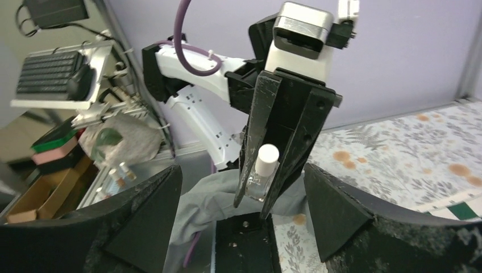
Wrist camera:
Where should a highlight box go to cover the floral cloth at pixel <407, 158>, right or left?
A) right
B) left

A)

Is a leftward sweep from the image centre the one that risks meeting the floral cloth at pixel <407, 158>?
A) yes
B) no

B)

